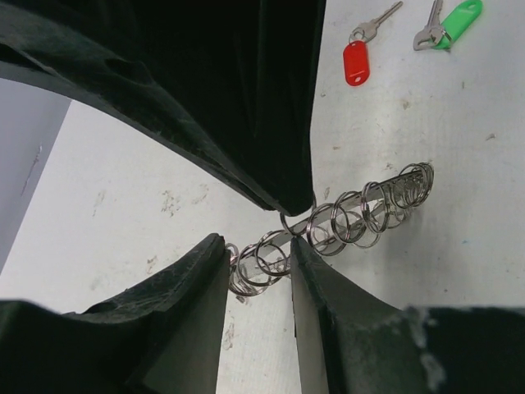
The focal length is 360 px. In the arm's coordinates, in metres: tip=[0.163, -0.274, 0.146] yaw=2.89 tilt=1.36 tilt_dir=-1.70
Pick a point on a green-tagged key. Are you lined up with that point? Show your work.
Green-tagged key: at (456, 20)
Spot straight below the gripper: (359, 295)
Gap right in the image ≈ 0.107 m
Gap up in the image ≈ 0.205 m
Image right, in the arm's axes = (cos(yaw), sin(yaw)) = (cos(2.89), sin(2.89)) = (-0.969, 0.249)
Image up, in the arm's axes = (-sin(yaw), cos(yaw)) = (-0.249, -0.969)
Move = gap right × image right + gap up × image up = 0.107 × (-0.969, 0.249) + 0.205 × (-0.249, -0.969) = (-0.155, -0.172) m
New position = tip + move = (0.163, -0.274) + (-0.155, -0.172) = (0.008, -0.446) m
Distance to move = √((-0.155)² + (-0.172)²) = 0.232 m
Lined up (within 0.02 m)? 0.232 ≥ 0.02, so no
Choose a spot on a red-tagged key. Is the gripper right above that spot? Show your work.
Red-tagged key: at (356, 62)
Spot straight below the gripper: (359, 295)
Gap right in the image ≈ 0.022 m
Gap up in the image ≈ 0.206 m
Image right, in the arm's axes = (cos(yaw), sin(yaw)) = (cos(2.89), sin(2.89)) = (-0.969, 0.249)
Image up, in the arm's axes = (-sin(yaw), cos(yaw)) = (-0.249, -0.969)
Move = gap right × image right + gap up × image up = 0.022 × (-0.969, 0.249) + 0.206 × (-0.249, -0.969) = (-0.073, -0.194) m
New position = tip + move = (0.163, -0.274) + (-0.073, -0.194) = (0.090, -0.468) m
Distance to move = √((-0.073)² + (-0.194)²) = 0.207 m
Lined up (within 0.02 m)? 0.207 ≥ 0.02, so no
